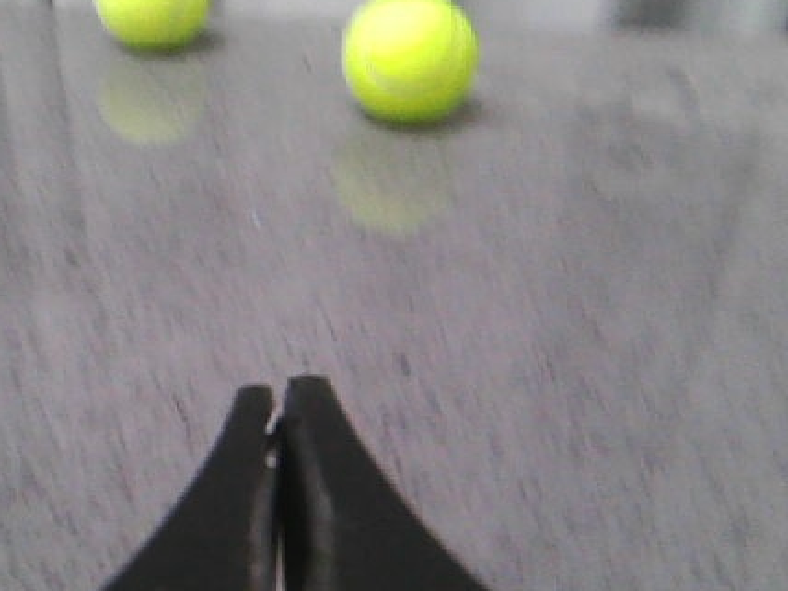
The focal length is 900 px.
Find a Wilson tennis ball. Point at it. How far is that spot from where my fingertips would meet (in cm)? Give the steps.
Where the fingertips would meet: at (304, 450), depth ~ 11.7 cm
Wilson tennis ball: at (411, 48), depth ~ 42.8 cm
Forward = object depth - fingertip depth = 42.8 - 11.7 = 31.1 cm
Right of the fingertips ~ 5.9 cm
Down from the fingertips ~ -10.4 cm
Total distance = sqrt(forward**2 + right**2 + down**2) = sqrt(31.1**2 + 5.9**2 + (-10.4)**2) = 33.3 cm
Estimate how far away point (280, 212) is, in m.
0.360
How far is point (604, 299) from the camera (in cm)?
31.3
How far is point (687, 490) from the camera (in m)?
0.232
